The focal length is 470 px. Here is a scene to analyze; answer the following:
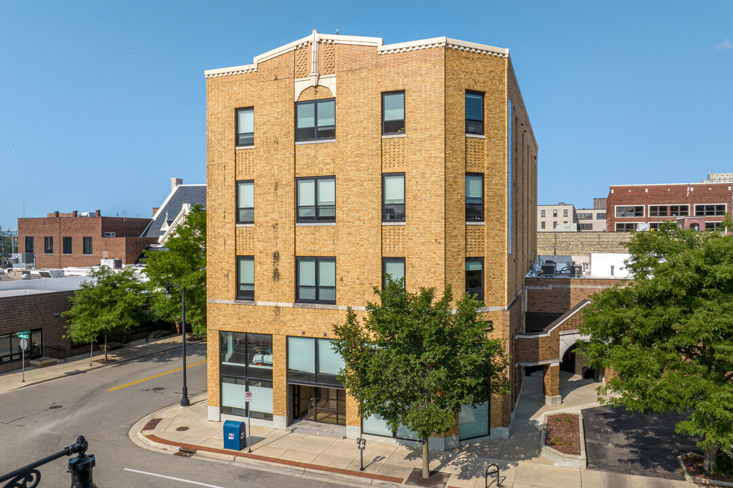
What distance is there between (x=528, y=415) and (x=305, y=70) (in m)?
19.9

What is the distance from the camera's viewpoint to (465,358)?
1623cm

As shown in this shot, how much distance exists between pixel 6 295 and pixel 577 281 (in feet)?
128

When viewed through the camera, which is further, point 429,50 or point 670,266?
point 429,50

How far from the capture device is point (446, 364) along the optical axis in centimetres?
1644

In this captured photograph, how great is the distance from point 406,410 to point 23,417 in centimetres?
1983

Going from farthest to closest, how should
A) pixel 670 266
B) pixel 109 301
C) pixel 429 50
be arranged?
1. pixel 109 301
2. pixel 429 50
3. pixel 670 266

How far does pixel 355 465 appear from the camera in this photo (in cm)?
1827

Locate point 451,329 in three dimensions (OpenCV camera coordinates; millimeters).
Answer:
(3034, 3058, 16906)

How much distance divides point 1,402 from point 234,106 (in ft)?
67.7

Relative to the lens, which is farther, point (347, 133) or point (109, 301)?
point (109, 301)

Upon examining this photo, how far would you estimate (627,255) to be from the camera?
126 ft

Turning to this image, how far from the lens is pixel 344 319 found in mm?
20938

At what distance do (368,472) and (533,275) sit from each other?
21885mm

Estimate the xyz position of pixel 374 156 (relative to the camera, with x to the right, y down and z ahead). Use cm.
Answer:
(34, -381, 2056)

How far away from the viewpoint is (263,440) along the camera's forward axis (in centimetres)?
2091

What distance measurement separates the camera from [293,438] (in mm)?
21094

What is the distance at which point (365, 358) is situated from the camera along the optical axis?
17.4 m

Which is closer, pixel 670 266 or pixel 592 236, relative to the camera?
pixel 670 266

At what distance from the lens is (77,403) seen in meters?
25.8

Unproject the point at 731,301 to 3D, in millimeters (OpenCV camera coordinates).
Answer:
(11542, 1836, 15016)

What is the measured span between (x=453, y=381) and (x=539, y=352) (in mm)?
10710

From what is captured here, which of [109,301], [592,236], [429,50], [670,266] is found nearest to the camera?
[670,266]
